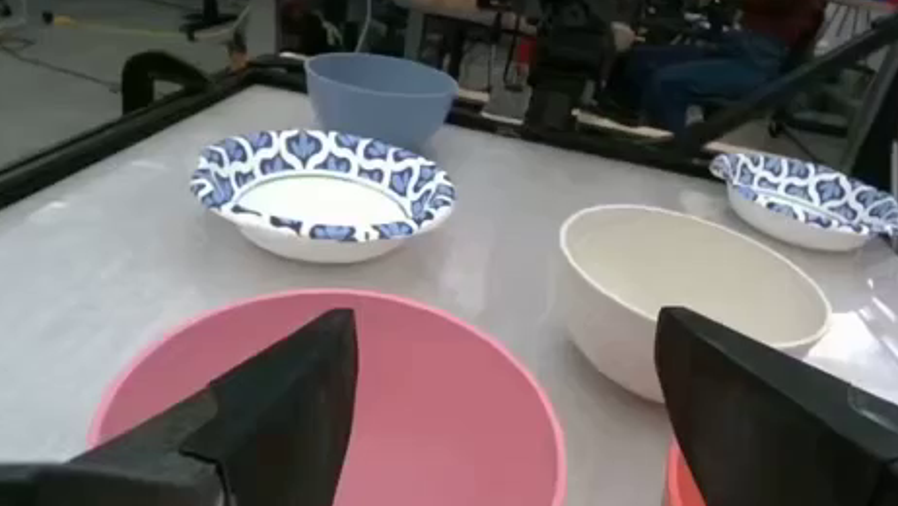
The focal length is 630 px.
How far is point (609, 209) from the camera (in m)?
0.455
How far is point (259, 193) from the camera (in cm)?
49.3
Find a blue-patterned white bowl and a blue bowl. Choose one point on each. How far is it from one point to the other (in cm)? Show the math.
Blue-patterned white bowl: at (329, 195), depth ≈ 52.5 cm
Blue bowl: at (379, 96), depth ≈ 56.7 cm
Offset in the image plane ≈ 9.9 cm
Depth offset = 56.7 - 52.5 = 4.2 cm
Distance = √(offset in the image plane² + depth offset²) = √(9.9² + 4.2²) = 10.8 cm
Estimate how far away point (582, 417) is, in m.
0.345
